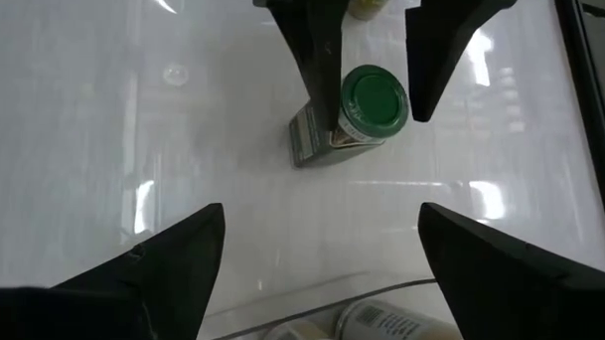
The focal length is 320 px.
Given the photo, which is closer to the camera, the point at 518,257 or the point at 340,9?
the point at 518,257

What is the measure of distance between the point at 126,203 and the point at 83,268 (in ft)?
0.16

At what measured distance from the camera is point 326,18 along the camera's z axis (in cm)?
14.3

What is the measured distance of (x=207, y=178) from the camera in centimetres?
25.3

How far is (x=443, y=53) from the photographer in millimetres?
187

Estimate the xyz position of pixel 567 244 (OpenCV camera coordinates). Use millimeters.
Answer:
(307, 86, 374)

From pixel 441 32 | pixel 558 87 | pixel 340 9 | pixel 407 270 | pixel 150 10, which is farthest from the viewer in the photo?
pixel 558 87

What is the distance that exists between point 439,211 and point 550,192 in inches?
14.92

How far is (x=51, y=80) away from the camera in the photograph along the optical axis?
228mm

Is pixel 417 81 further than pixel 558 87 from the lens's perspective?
No

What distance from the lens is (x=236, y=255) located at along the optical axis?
25.0 cm

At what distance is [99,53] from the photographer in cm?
24.2

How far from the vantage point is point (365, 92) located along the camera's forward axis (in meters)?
0.18

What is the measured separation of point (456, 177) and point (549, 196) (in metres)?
0.14

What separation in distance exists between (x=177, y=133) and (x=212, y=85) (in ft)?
0.17

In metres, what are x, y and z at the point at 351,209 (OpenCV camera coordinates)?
(0.043, 0.035, 0.289)

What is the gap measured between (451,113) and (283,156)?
19.8 centimetres

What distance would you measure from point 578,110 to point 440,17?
0.37 meters

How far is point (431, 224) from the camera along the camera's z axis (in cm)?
10.0

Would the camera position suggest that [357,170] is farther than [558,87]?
No

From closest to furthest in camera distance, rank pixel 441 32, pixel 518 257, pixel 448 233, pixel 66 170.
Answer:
pixel 518 257
pixel 448 233
pixel 441 32
pixel 66 170

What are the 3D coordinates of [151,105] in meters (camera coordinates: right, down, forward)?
(-0.117, -0.050, 0.248)

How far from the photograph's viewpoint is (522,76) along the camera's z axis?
40.2cm
